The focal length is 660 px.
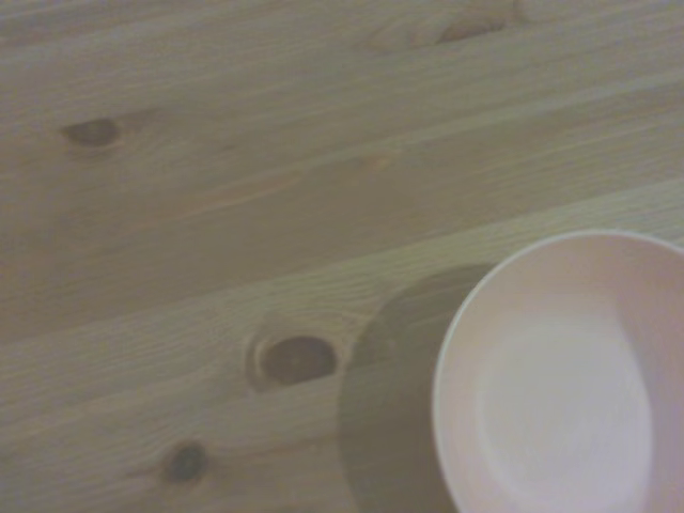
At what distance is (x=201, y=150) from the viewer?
0.312 meters

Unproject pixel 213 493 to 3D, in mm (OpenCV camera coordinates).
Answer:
(-52, 95, 269)

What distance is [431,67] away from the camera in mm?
326

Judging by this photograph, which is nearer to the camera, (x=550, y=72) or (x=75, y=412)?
(x=75, y=412)

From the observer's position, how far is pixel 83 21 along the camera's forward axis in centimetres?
33.0

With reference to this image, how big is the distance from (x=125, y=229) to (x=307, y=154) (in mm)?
90

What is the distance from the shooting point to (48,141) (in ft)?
1.022

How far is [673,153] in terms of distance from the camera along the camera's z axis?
0.314m

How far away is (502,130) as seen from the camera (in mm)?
317

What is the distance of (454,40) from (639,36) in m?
0.093

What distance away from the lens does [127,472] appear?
269 millimetres

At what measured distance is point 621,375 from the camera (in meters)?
0.279

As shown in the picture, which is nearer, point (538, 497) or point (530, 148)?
point (538, 497)

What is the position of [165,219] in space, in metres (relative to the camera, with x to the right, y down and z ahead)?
(-0.080, -0.018, 0.302)

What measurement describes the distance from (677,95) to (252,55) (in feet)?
0.683

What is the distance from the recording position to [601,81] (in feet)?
1.065

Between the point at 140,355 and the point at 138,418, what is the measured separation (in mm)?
26

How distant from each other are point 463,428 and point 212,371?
0.108 metres

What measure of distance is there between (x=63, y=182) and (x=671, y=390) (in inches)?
11.02

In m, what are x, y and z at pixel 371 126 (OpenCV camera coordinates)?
(0.015, -0.064, 0.317)
